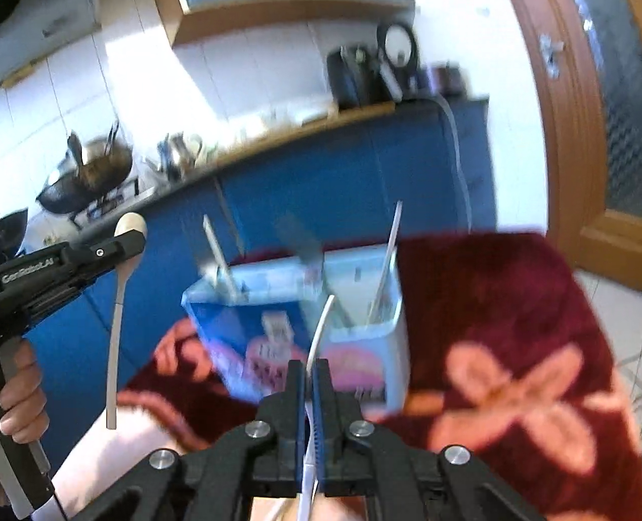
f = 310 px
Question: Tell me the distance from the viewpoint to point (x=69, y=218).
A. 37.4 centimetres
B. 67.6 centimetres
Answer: B. 67.6 centimetres

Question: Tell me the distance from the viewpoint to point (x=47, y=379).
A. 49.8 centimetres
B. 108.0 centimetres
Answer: A. 49.8 centimetres

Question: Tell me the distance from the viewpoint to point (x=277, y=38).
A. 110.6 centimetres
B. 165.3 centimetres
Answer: A. 110.6 centimetres

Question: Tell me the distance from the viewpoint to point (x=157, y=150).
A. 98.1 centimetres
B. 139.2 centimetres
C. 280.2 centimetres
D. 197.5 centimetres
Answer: A. 98.1 centimetres

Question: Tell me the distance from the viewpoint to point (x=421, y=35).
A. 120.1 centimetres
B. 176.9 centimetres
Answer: A. 120.1 centimetres

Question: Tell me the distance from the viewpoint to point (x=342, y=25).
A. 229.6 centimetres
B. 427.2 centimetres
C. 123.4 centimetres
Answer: C. 123.4 centimetres

